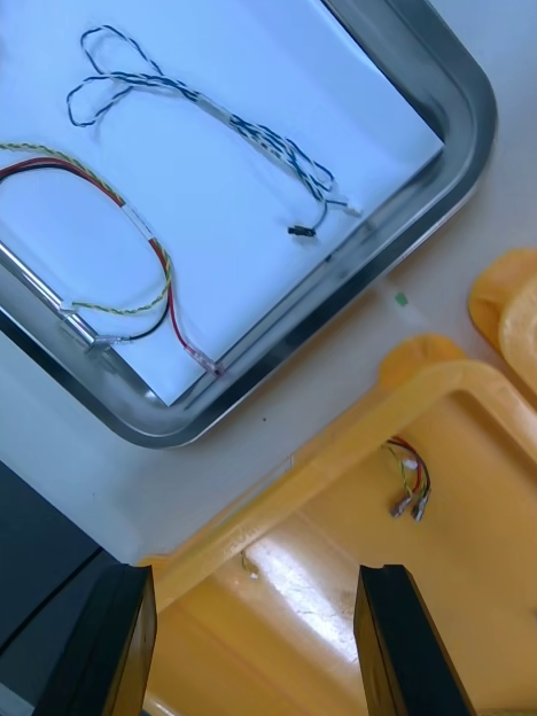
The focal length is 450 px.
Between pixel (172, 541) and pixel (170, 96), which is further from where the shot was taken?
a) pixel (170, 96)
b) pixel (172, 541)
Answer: b) pixel (172, 541)
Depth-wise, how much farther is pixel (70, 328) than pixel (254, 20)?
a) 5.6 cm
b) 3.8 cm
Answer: a) 5.6 cm
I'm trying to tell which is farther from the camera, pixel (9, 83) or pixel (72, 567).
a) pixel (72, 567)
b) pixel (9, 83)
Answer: a) pixel (72, 567)
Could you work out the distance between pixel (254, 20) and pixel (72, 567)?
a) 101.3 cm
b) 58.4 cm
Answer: b) 58.4 cm
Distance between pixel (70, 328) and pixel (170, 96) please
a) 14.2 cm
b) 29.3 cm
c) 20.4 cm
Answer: a) 14.2 cm
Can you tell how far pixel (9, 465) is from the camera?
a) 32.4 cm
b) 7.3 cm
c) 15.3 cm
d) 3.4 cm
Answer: a) 32.4 cm
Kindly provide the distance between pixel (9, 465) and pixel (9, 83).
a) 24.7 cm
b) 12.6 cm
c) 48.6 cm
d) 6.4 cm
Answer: a) 24.7 cm
